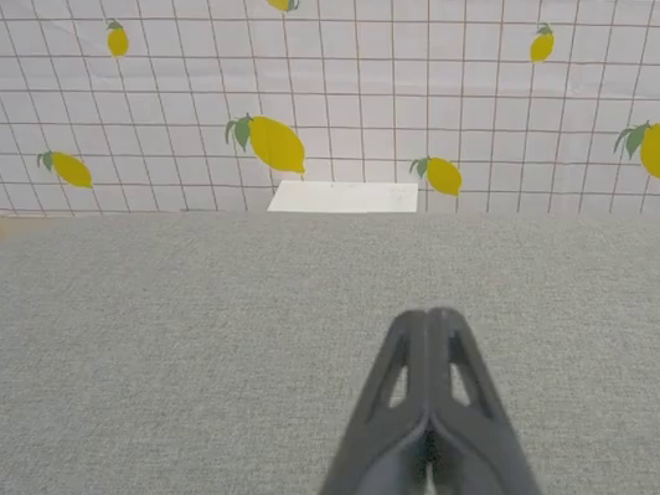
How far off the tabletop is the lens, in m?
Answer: Around 0.212 m.
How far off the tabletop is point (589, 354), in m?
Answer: Around 0.000 m.
